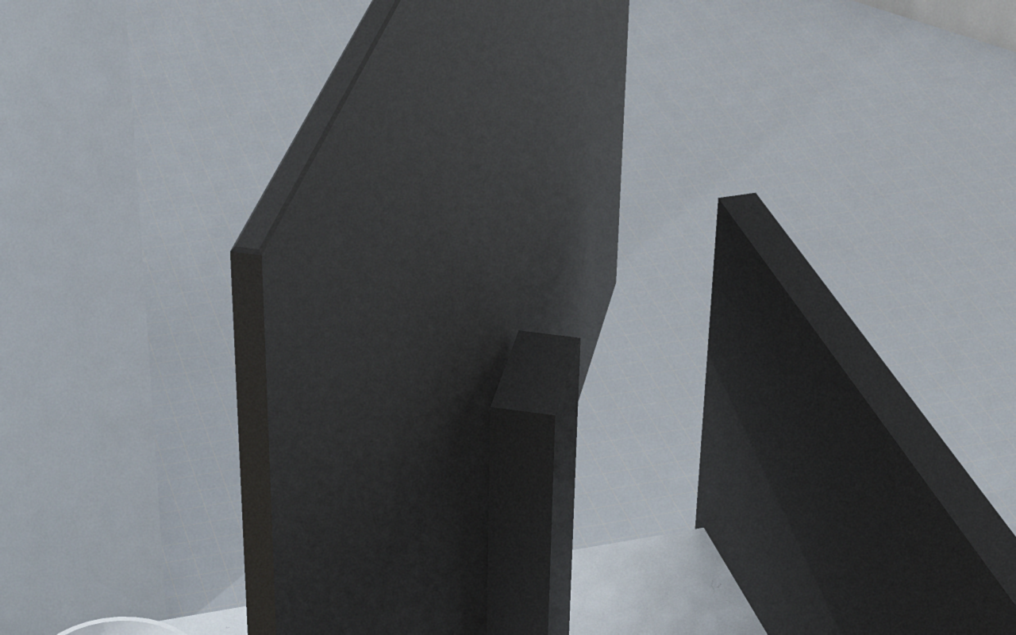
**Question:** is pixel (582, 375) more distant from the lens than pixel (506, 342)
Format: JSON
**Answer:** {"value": true}

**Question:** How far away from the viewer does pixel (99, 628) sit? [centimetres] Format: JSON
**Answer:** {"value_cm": 129}

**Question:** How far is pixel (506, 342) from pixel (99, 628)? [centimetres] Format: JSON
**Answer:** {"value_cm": 36}

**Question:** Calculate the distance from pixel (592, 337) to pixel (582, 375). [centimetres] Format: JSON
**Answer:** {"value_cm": 3}

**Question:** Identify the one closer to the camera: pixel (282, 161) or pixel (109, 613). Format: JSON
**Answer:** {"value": "pixel (282, 161)"}

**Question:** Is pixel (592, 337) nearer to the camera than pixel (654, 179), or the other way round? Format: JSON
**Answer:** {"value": "pixel (592, 337)"}

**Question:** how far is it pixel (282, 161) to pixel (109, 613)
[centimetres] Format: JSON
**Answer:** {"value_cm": 177}

